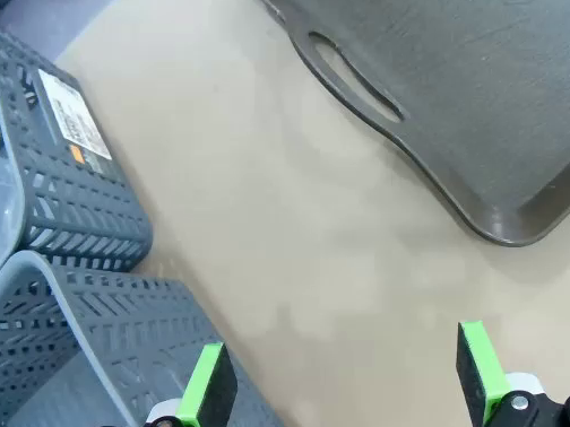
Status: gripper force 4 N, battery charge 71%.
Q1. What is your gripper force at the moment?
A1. My gripper force is 4 N.

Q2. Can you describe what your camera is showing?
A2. Two blue-grey perforated plastic baskets sit on the left and a dark tray with a handle is at the upper right, all on a beige surface, with my green-and-black gripper fingers at the bottom.

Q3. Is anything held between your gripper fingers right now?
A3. No, there is nothing between my gripper fingers.

Q4. Give me the direct distance from the tan counter near (281, 235) to the point at (243, 414). I need it in centimetres. Digits only.
A4. 11.1

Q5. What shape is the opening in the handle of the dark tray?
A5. A long, narrow oval

